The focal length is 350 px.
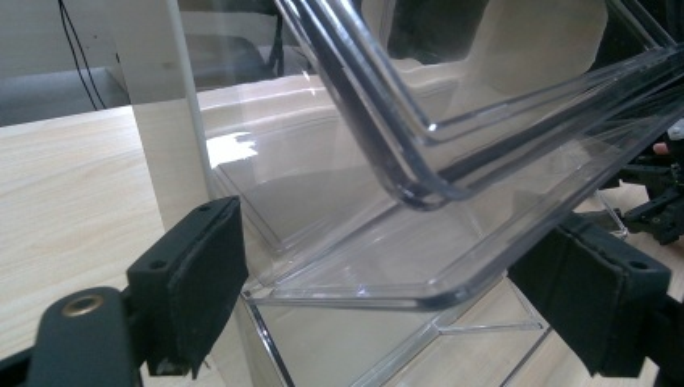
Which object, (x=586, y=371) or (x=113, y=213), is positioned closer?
(x=586, y=371)

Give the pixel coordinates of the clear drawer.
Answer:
(404, 282)

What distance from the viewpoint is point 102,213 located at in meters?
0.284

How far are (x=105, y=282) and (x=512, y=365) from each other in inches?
11.34

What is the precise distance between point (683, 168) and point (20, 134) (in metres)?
0.646

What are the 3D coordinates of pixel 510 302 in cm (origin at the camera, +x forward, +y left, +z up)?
(28.2, -13.6, -8.8)

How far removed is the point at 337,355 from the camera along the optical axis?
22.8cm

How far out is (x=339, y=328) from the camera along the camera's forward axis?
0.243 meters

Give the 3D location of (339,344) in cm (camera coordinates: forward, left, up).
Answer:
(23.4, 0.2, -10.1)

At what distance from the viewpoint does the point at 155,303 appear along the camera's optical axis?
6.5cm

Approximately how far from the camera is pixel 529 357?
0.249 meters

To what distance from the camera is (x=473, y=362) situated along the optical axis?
0.786 feet

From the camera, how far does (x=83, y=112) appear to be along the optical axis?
44.74 inches

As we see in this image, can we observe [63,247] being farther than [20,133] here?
No

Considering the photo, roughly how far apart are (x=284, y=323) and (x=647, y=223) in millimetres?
328

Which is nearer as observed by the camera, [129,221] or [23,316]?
[23,316]

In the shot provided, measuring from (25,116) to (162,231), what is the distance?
3.849ft

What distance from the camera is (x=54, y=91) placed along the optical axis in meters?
1.182
